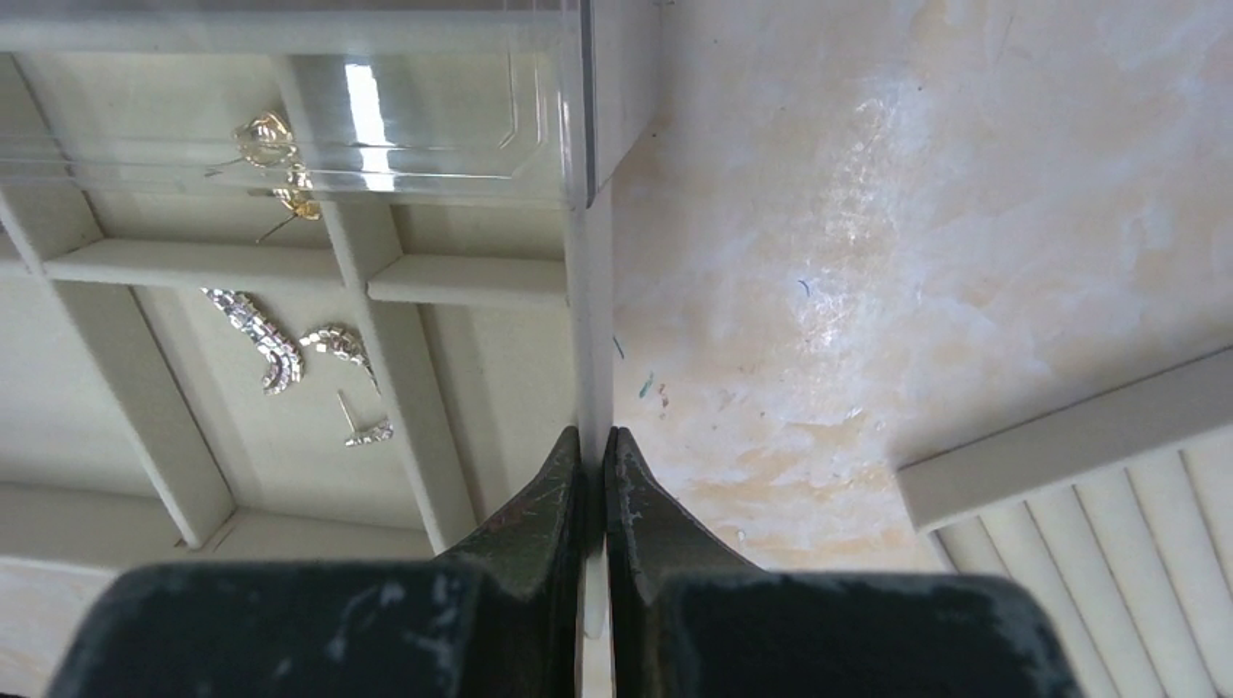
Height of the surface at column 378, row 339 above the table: 8.8cm.
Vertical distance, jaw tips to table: 7.4cm.
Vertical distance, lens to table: 19.2cm.
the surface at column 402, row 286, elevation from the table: 8.7cm.
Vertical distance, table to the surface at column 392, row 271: 8.3cm.
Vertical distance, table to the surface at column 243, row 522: 7.9cm.
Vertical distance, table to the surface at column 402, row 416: 8.7cm.
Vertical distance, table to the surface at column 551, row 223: 7.7cm.
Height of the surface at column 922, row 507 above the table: 2.2cm.
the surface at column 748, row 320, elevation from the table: 0.0cm.
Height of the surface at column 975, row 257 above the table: 0.0cm.
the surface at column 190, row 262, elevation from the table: 8.3cm.
